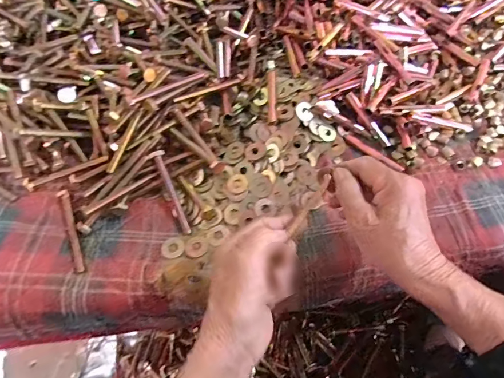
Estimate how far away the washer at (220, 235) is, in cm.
40.7
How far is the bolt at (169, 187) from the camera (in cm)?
42.0
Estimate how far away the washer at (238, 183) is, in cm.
43.4
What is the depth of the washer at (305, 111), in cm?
46.7
